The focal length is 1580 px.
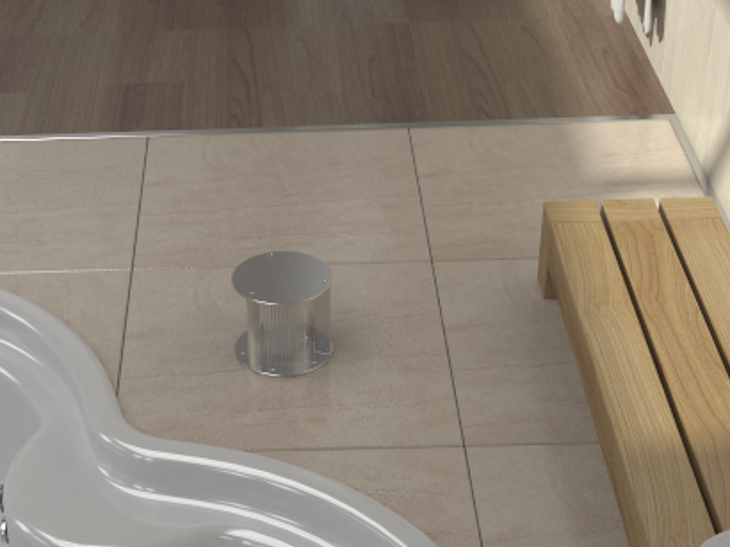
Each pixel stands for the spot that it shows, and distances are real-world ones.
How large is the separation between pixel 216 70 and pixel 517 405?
4.20 feet

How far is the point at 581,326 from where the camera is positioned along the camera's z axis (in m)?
2.24

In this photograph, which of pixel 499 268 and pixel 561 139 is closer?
pixel 499 268

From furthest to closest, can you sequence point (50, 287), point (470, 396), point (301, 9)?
point (301, 9)
point (50, 287)
point (470, 396)

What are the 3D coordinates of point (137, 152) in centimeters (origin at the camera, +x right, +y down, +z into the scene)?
(-43, -23, 299)

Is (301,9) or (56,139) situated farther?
(301,9)

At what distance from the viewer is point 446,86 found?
10.6ft

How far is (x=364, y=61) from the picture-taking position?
3334 mm

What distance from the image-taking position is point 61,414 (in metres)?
2.36

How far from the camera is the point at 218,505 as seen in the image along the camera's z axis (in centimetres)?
218

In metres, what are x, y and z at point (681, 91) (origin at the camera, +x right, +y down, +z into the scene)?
(0.59, -0.34, 3.08)

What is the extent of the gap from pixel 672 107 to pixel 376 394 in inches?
43.6

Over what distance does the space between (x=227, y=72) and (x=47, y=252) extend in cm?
77

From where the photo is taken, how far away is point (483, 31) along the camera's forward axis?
346 cm

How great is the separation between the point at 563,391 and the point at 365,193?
0.66 metres

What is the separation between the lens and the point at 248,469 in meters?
2.15

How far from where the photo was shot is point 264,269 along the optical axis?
238 centimetres

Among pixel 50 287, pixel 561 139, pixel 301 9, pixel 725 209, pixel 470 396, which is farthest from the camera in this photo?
pixel 301 9

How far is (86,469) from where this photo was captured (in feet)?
7.37

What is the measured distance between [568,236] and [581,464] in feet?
1.33

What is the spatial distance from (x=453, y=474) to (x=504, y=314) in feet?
1.36

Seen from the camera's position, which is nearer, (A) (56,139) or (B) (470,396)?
(B) (470,396)

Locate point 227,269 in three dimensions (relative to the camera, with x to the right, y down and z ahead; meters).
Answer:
(-0.23, -0.01, 2.63)
